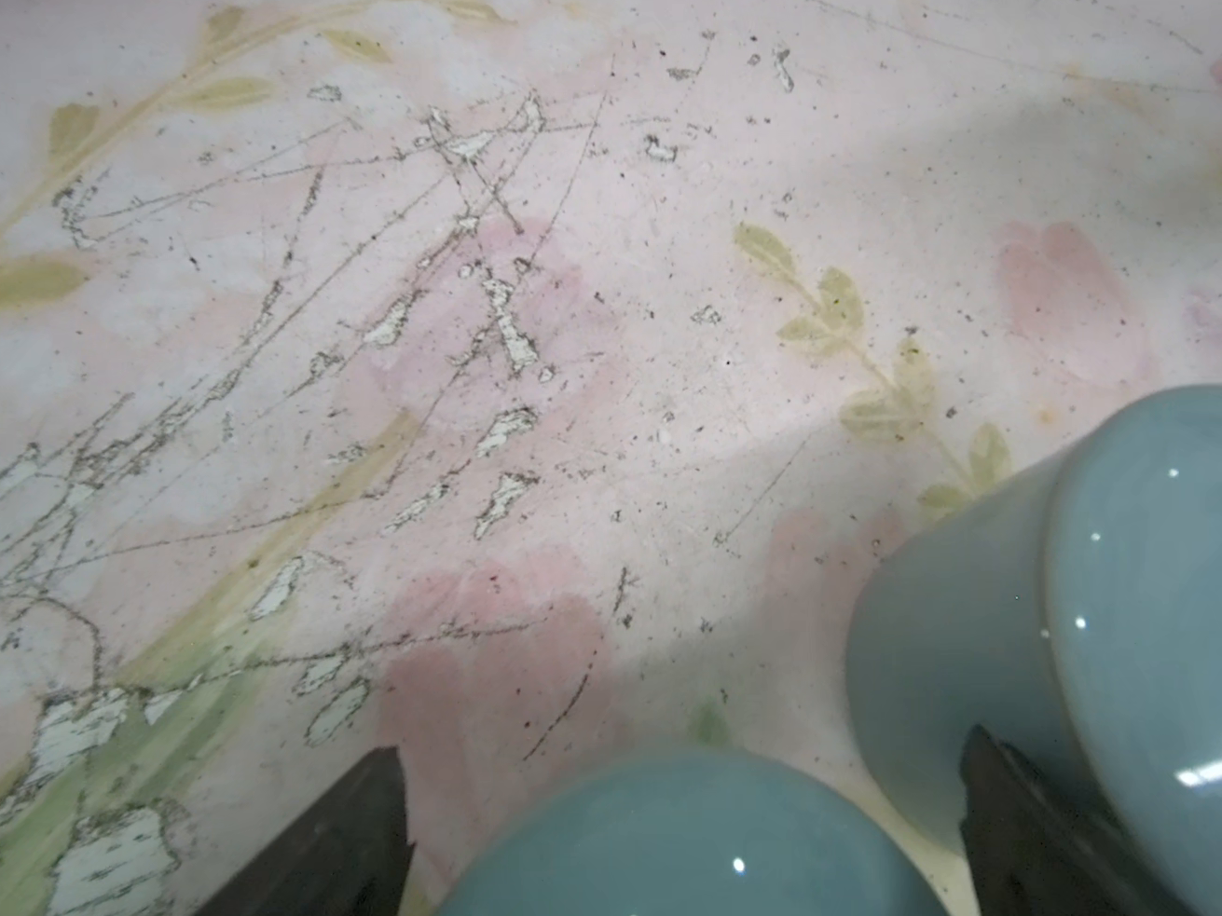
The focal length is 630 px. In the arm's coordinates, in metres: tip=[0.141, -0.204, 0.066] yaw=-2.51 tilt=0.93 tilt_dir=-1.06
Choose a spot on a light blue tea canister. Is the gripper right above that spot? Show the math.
Light blue tea canister: pixel (1215, 613)
Where the gripper would land: (651, 773)
Error right in the image ≈ 0.064 m
Error up in the image ≈ 0.020 m
Image right, in the arm's axes = (cos(yaw), sin(yaw)) = (cos(-2.51), sin(-2.51)) = (-0.807, -0.590)
Image up, in the arm's axes = (-sin(yaw), cos(yaw)) = (0.590, -0.807)
Move = error right × image right + error up × image up = 0.064 × (-0.807, -0.590) + 0.020 × (0.590, -0.807) = (-0.040, -0.054) m
Target = tip + move = (0.141, -0.204) + (-0.040, -0.054) = (0.101, -0.258) m
Length of the move = √((-0.040)² + (-0.054)²) = 0.067 m
Lined up (within 0.02 m)? 0.067 ≥ 0.02, so no
